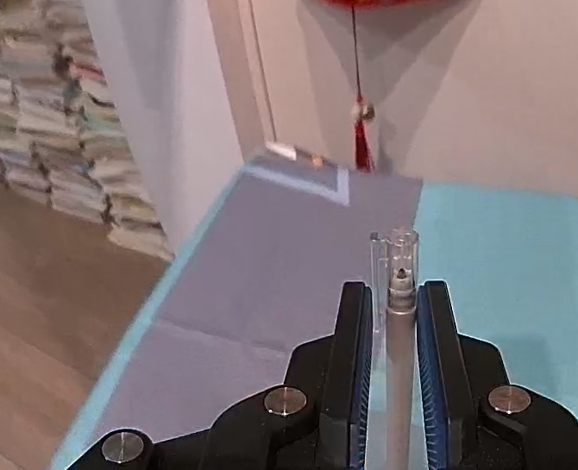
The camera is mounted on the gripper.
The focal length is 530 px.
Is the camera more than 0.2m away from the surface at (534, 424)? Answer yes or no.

No

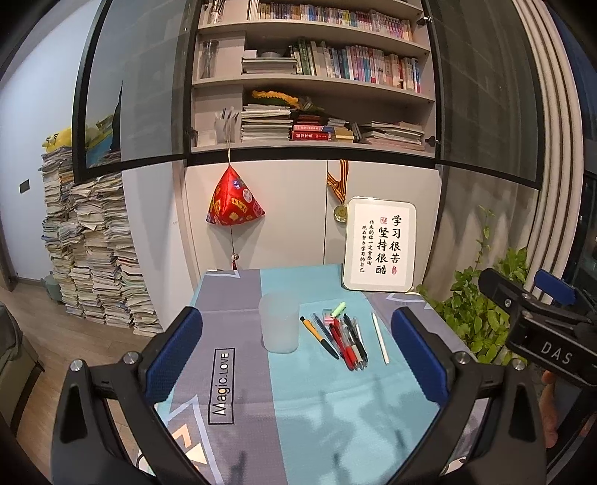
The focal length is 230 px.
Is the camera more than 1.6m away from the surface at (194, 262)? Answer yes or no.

No

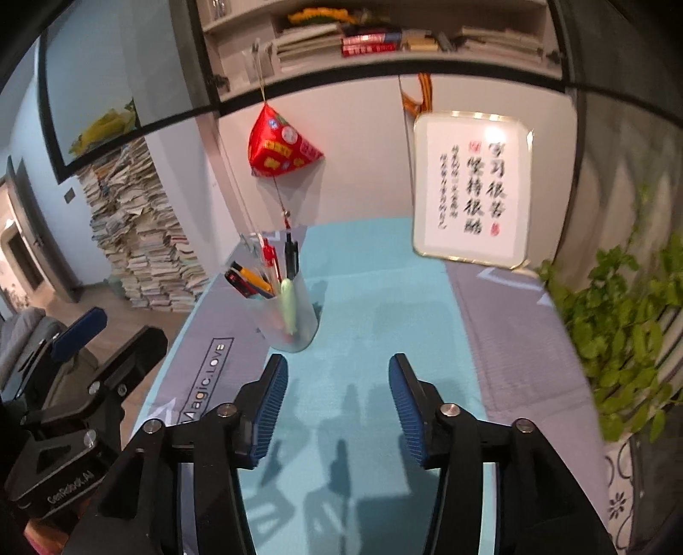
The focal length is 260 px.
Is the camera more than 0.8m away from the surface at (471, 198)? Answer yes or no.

No

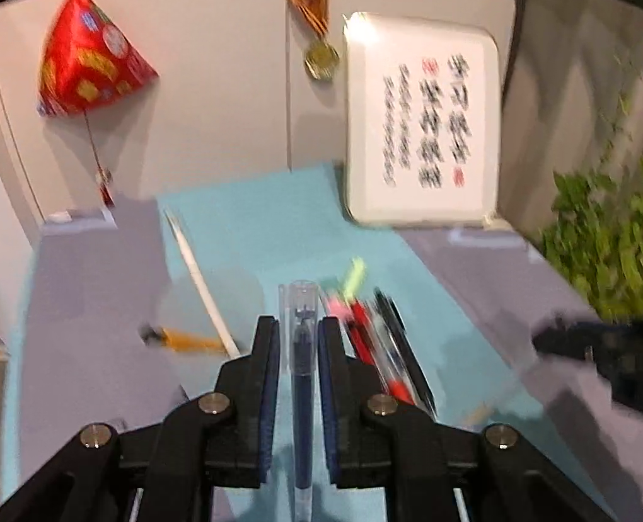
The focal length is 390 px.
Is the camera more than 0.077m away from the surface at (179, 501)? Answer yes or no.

No

